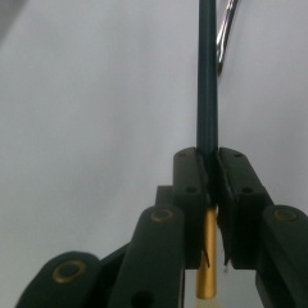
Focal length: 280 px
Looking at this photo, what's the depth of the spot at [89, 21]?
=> ~0.161 metres.
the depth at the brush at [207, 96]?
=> ~0.087 metres.
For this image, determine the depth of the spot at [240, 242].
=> ~0.071 metres.
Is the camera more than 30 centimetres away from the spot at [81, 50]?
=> No.
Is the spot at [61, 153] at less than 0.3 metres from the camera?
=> Yes.
